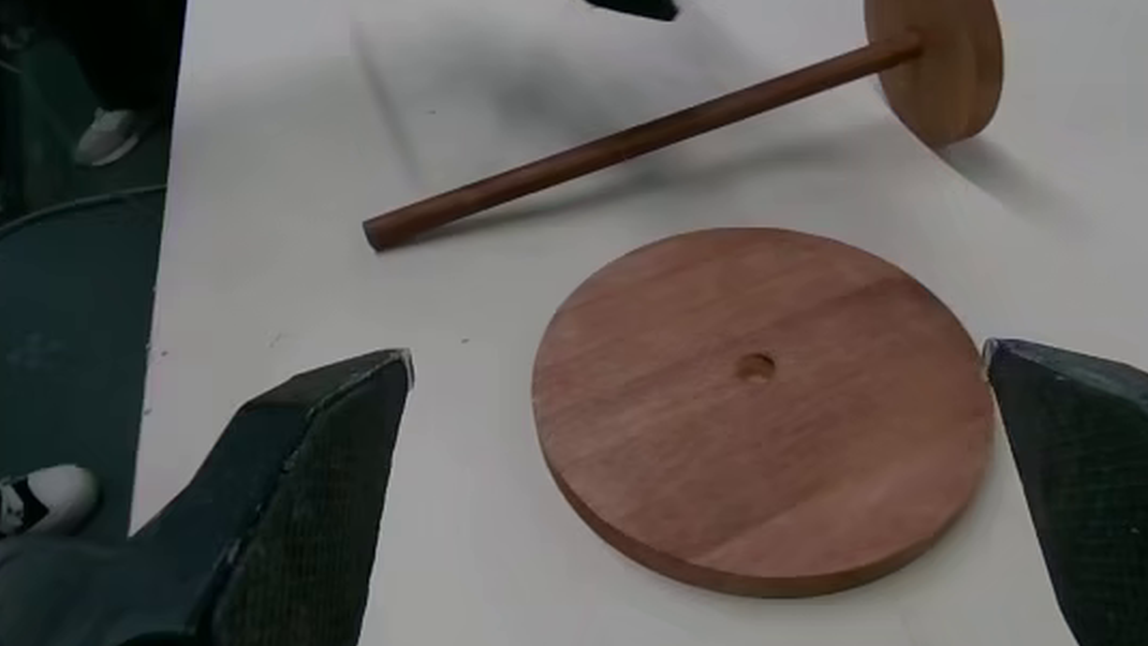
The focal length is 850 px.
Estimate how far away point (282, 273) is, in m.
0.329
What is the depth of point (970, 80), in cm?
31.3
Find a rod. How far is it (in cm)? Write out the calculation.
Pixel: (398, 226)
Edges: (366, 238), (920, 39)
Span in pixels = sqrt((920 - 366)^2 + (238 - 39)^2) = 589 px
Actual span: about 23.4 cm
Depth = focal length * actual span / span in pixels = 850 * 23.4 / 589 = 33.8 cm
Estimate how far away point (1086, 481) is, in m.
0.080
